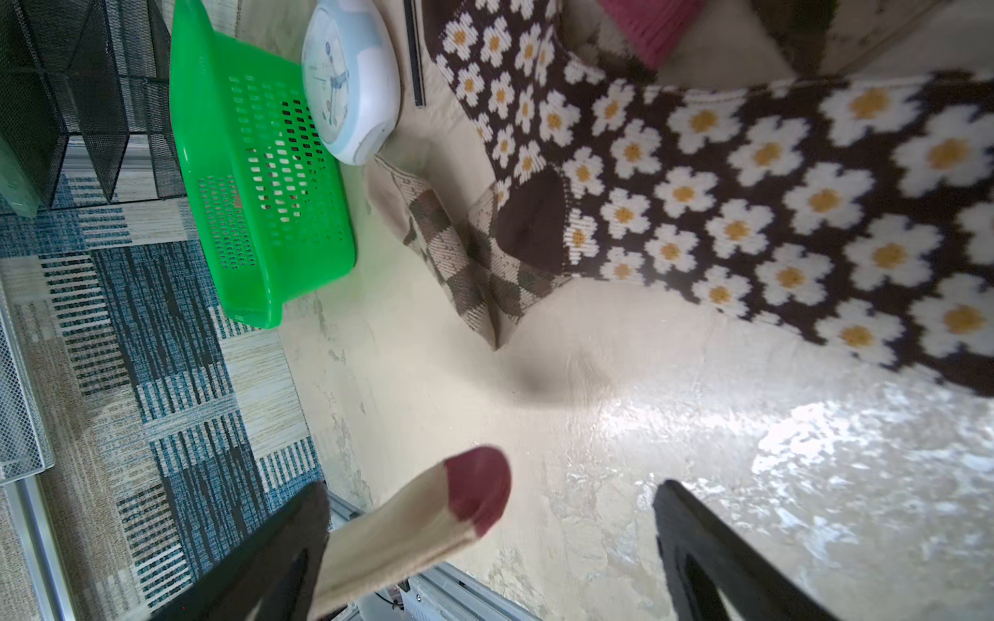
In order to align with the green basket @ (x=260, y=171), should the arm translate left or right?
left

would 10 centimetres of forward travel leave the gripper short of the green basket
Yes

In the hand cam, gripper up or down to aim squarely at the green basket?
up

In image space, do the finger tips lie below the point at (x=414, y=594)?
No

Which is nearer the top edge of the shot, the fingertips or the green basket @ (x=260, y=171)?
The green basket @ (x=260, y=171)

